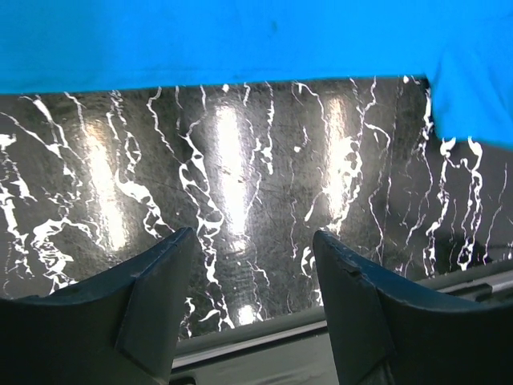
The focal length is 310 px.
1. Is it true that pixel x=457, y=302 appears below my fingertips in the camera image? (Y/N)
Y
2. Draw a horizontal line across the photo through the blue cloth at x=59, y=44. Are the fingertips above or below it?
below
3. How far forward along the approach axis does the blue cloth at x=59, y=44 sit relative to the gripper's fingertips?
0.151 m
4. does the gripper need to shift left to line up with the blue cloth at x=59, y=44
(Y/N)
Y
